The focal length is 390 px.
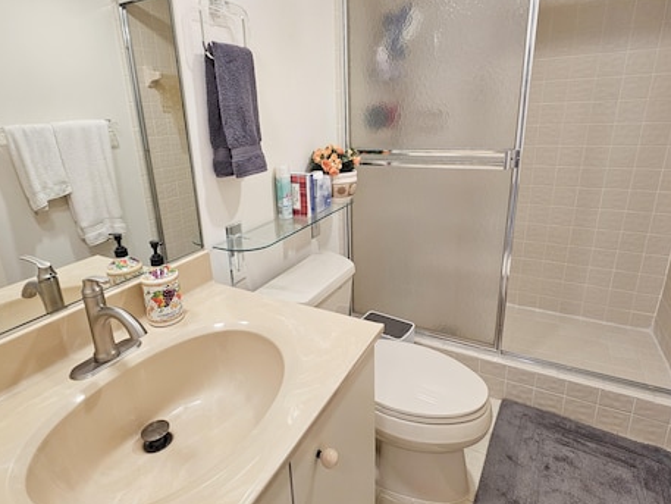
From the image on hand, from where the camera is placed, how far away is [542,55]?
2.14 meters

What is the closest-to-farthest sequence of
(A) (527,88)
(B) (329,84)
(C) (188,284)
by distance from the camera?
1. (C) (188,284)
2. (A) (527,88)
3. (B) (329,84)

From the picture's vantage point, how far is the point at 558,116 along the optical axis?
220 centimetres

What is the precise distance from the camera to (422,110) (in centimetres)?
165

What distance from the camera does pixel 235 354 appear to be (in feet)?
3.08

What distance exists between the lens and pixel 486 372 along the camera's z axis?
188 cm

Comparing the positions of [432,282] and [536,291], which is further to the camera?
[536,291]

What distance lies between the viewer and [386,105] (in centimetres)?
172

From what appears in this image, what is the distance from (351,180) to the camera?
1609mm

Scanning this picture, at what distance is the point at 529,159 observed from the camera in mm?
2327

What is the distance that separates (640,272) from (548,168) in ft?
2.46

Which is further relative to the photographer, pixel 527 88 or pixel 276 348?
pixel 527 88

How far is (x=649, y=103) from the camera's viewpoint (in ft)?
6.58

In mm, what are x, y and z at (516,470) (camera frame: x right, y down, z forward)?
(669, 811, 1528)

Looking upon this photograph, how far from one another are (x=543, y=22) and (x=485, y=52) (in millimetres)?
961

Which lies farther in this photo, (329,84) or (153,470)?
(329,84)

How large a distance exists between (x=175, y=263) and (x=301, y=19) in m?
1.07

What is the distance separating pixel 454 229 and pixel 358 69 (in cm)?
85

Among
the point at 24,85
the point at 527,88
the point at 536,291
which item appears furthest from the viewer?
the point at 536,291

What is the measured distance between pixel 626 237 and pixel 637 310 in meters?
0.43

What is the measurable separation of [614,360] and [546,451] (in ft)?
2.31

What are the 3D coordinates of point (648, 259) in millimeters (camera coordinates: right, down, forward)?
(1692, 30, 2185)

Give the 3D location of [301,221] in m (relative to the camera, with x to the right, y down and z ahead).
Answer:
(-0.13, -0.12, 1.47)
